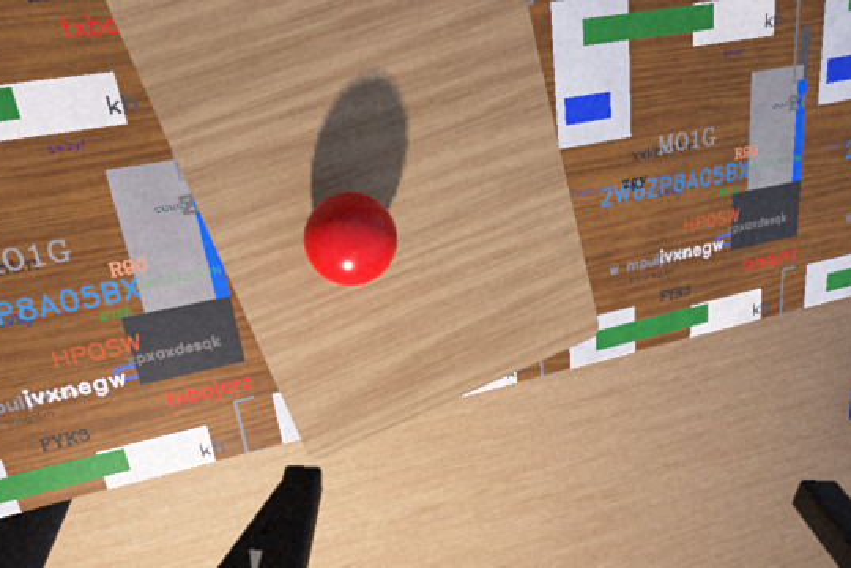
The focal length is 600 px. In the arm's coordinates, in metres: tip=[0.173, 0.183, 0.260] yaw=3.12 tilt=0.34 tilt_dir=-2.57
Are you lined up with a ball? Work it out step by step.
Ball: pixel (350, 239)
Spot straight below the gripper: (334, 233)
Offset right in the picture ≈ 0.010 m
Offset up in the picture ≈ -0.003 m
Picture right, in the arm's axes = (cos(yaw), sin(yaw)) = (cos(3.12), sin(3.12)) = (-1.000, 0.022)
Picture up, in the arm's axes = (-sin(yaw), cos(yaw)) = (-0.022, -1.000)
Move = offset right * picture right + offset up * picture up = 0.010 * (-1.000, 0.022) + (-0.003) * (-0.022, -1.000) = (-0.010, 0.003) m
Target = tip + move = (0.173, 0.183) + (-0.010, 0.003) = (0.163, 0.186) m
Distance to move = sqrt((-0.010)^2 + 0.003^2) = 0.010 m
Lined up (within 0.02 m)? 0.010 < 0.02, so yes
